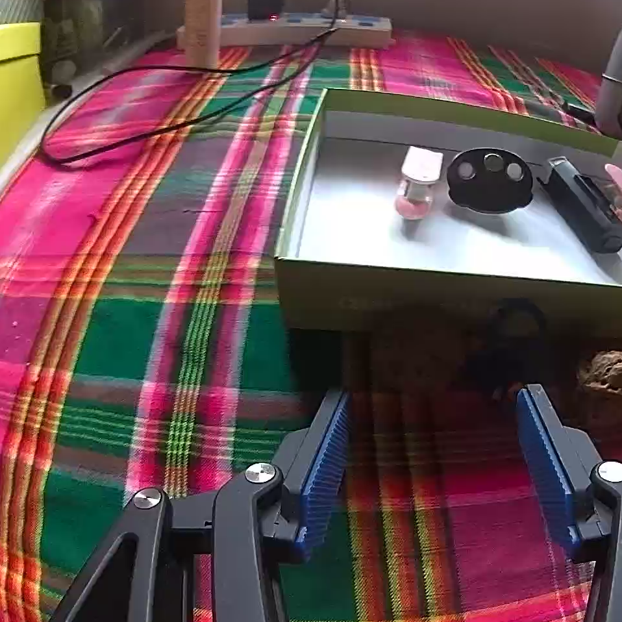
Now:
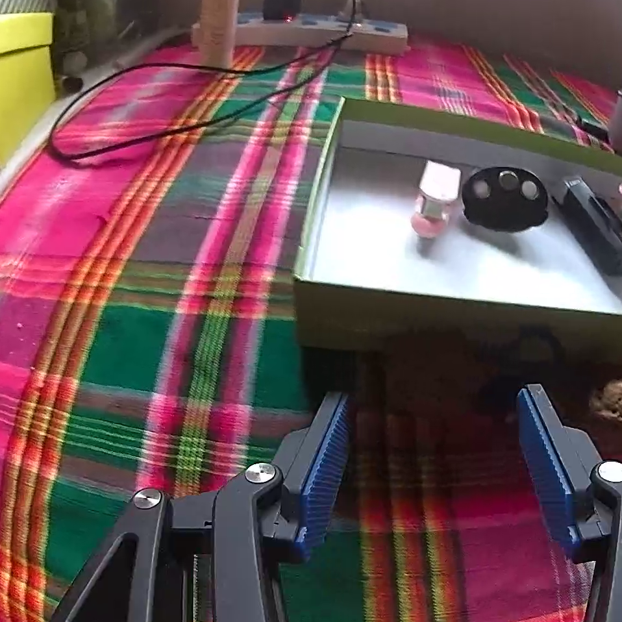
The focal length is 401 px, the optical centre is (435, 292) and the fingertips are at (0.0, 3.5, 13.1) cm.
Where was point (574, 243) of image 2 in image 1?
[561, 222]
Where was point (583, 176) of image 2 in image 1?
[568, 157]
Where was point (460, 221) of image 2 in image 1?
[445, 203]
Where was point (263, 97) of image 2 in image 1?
[248, 94]
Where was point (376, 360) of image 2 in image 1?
[361, 337]
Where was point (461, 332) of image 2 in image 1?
[444, 305]
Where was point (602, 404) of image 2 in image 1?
[590, 375]
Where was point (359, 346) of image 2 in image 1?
[345, 326]
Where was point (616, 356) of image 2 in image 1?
[605, 330]
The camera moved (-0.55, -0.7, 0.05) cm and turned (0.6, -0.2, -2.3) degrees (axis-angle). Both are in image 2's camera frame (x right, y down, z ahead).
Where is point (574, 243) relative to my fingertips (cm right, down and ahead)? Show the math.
Same point in image 1: (561, 222)
Lens distortion: small
Corrected for the turn = (561, 222) rotated by (-0.6, 0.2, 2.3) degrees = (565, 231)
Parallax in y = 231 - 243 = -12 px
Pixels from centre = 231 - 292 = -61 px
Depth = (focal length × move down - pixels from centre × move ahead) / parallax = (401 × (-0.7) - (-61) × 0.05) / (-12) = (-280.7 - (-3.05)) / (-12) = -277.65 / (-12) = 23.1 cm
Right of the camera ≈ 8.5 cm
Down from the camera ≈ -3.0 cm
From the fingertips = (right, down, depth) - fingertips = (8.5, -3.0, 23.1) - (0.0, 3.5, 13.1) = (8.5, -6.5, 10.0) cm
Would the fingertips close on that exact spot? no
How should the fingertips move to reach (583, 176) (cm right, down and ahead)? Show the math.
Same point in image 1: (568, 157)
Lens distortion: too large to triangulate
Depth ≈ 26.0 cm
Right of the camera ≈ 10.4 cm
Down from the camera ≈ -8.1 cm
From the fingertips = (right, down, depth) - fingertips = (10.4, -8.1, 26.0) - (0.0, 3.5, 13.1) = (10.4, -11.6, 12.9) cm
Would the fingertips close on that exact spot? no
